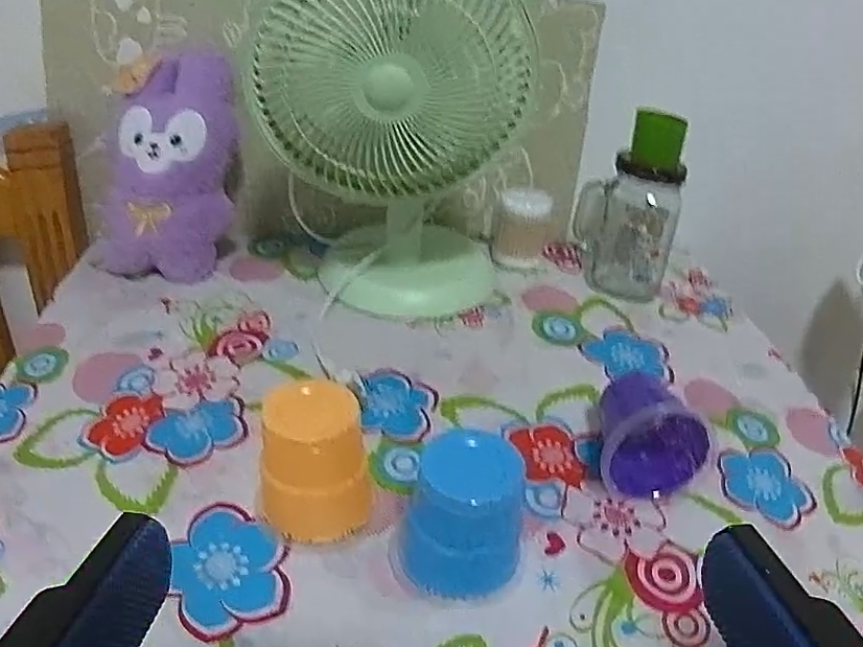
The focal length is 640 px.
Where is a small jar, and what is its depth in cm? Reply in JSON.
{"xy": [522, 230], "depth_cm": 64.9}
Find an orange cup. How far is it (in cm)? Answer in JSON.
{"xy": [313, 460], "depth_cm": 32.1}
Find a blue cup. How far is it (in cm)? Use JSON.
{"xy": [463, 511], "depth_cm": 29.3}
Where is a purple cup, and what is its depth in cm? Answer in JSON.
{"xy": [651, 448], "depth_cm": 42.5}
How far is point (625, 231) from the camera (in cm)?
60.1
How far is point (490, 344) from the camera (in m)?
0.544
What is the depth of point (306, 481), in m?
0.326
